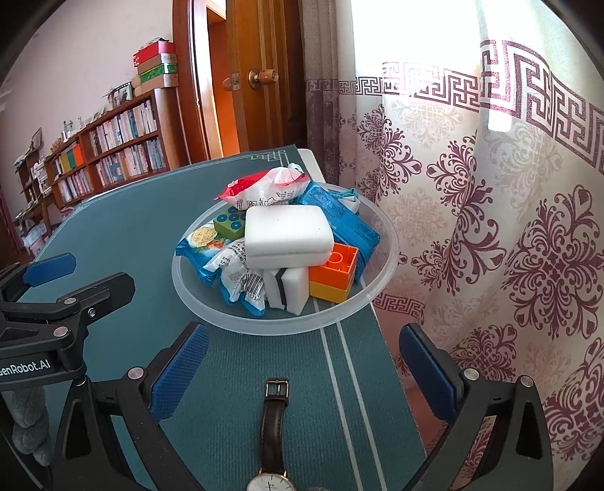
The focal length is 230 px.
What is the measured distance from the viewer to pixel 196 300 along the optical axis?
0.162 metres

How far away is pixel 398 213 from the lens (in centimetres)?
32.3

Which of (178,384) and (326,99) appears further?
(326,99)

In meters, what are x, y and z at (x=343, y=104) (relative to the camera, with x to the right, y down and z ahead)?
(0.132, -0.493, 0.636)

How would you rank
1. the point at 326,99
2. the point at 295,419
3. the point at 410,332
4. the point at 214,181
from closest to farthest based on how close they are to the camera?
1. the point at 410,332
2. the point at 295,419
3. the point at 214,181
4. the point at 326,99

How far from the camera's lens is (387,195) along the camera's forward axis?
32.4cm

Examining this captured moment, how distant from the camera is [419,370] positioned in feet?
0.268

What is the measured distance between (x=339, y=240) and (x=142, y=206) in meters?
0.420

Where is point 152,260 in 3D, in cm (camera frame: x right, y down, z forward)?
(-19.8, 0.7, 26.1)

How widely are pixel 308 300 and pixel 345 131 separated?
26.93 inches

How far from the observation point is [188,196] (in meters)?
0.395

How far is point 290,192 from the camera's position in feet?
0.593

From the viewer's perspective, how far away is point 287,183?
168 millimetres

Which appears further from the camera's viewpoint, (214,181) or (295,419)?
(214,181)

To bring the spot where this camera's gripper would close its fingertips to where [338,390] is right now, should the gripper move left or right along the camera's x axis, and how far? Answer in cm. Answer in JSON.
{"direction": "right", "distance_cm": 2.3}

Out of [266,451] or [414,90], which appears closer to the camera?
[266,451]

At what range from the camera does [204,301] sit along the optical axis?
186 millimetres

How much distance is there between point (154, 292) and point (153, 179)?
0.449 metres

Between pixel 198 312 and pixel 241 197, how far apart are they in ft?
0.317

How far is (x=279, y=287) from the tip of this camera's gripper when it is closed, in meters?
0.049

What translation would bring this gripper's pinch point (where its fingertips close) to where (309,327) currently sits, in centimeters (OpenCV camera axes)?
(0.3, 0.9, 1.5)

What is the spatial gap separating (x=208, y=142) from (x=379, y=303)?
56.30 inches

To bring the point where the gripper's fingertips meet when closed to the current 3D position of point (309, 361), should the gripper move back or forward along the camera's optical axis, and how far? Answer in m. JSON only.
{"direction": "forward", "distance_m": 0.030}

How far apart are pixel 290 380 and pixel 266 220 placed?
11.6 centimetres

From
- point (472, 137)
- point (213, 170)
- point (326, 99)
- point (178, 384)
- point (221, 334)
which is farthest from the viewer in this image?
point (326, 99)

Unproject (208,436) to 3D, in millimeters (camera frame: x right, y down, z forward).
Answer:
(-65, 124, 113)

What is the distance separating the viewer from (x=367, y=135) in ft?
1.665
